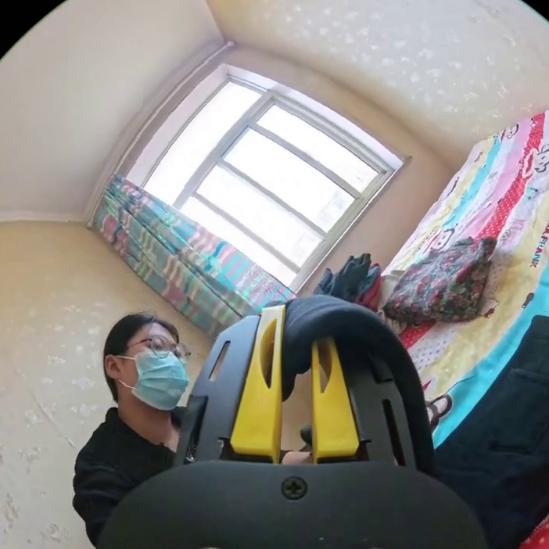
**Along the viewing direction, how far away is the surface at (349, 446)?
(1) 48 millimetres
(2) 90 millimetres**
1

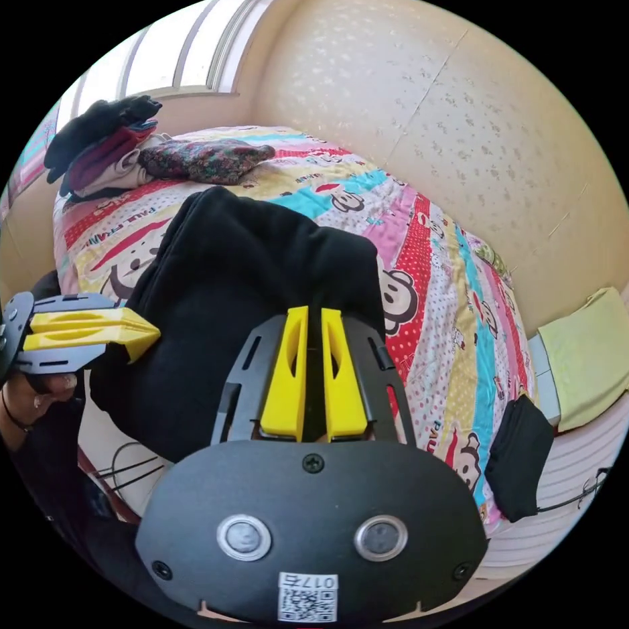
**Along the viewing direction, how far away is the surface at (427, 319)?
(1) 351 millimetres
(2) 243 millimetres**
1

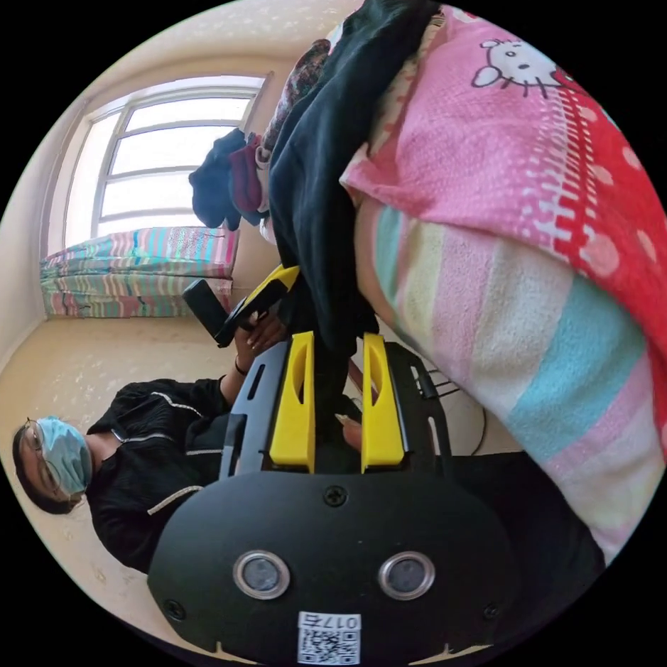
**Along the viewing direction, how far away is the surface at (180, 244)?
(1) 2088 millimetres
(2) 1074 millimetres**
2

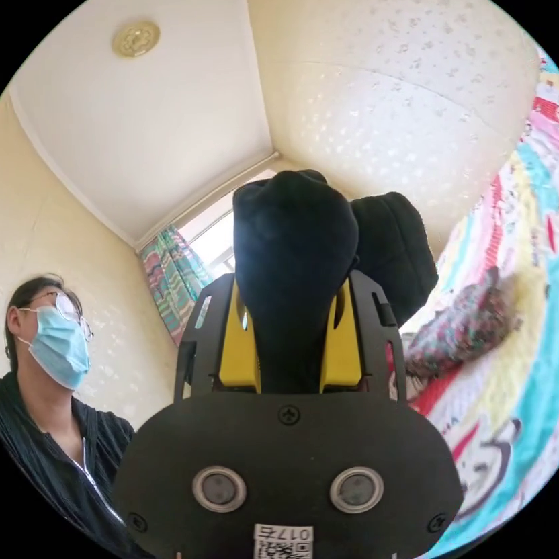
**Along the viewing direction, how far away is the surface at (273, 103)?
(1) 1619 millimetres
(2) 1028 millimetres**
1

